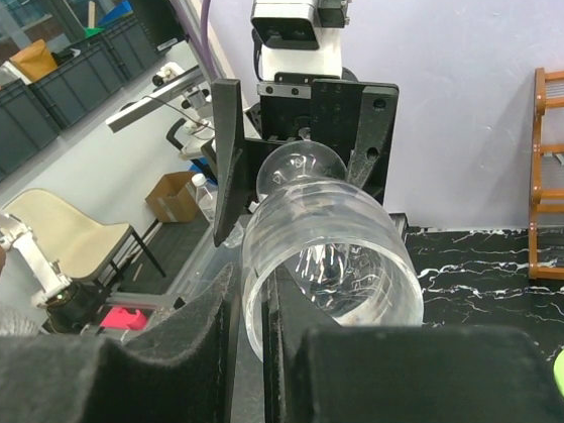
Depth reading at pixel (130, 179)? I need it in centimetres. Just the number.
=> 276.0
Between pixel (295, 93) and pixel (186, 142), which is nearer the lens?
=> pixel (295, 93)
Would pixel (365, 120) be more than 45 cm from the camera in this shot? Return a boolean.
=> False
